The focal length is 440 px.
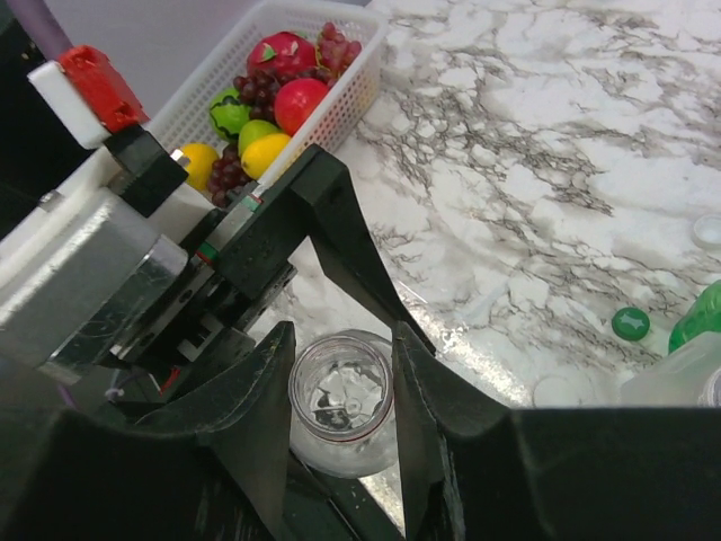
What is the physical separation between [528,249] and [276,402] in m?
0.423

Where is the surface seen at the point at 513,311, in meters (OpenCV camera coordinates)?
(0.153, 0.040, 0.452)

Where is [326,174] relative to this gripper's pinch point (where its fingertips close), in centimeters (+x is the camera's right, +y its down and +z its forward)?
(-0.8, -5.6, 1.5)

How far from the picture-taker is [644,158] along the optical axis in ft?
1.560

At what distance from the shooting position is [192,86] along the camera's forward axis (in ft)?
2.118

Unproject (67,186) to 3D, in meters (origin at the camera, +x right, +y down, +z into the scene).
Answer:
(-0.065, -0.019, 0.096)

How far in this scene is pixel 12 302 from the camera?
0.294 feet

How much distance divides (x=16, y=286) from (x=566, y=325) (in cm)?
43.6

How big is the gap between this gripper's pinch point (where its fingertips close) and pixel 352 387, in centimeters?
5.0

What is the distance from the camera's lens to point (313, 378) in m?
0.199

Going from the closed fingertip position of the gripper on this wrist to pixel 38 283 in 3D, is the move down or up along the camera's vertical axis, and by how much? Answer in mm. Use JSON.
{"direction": "up", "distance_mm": 17}

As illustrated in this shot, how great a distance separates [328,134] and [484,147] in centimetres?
20.1

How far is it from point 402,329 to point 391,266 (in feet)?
1.285

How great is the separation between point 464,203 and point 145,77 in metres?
0.494

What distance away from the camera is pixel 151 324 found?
160 millimetres

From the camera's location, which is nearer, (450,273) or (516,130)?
(450,273)

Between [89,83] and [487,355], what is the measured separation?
0.409 m

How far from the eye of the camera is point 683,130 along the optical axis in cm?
47.5

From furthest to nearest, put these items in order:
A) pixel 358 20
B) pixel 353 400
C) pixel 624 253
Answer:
pixel 358 20 → pixel 624 253 → pixel 353 400

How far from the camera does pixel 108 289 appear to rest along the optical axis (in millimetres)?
100

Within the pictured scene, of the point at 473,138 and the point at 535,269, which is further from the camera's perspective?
the point at 473,138

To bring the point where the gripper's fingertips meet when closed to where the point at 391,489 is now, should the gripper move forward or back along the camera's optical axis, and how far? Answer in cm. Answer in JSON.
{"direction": "forward", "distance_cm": 27.0}

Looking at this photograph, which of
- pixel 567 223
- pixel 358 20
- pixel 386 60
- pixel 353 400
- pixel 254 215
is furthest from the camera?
pixel 386 60

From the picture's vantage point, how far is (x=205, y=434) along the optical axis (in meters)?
0.061

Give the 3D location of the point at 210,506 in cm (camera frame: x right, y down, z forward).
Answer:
(-2.2, 3.3, 6.3)

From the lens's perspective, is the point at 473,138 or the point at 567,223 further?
the point at 473,138

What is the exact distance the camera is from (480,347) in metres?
0.448
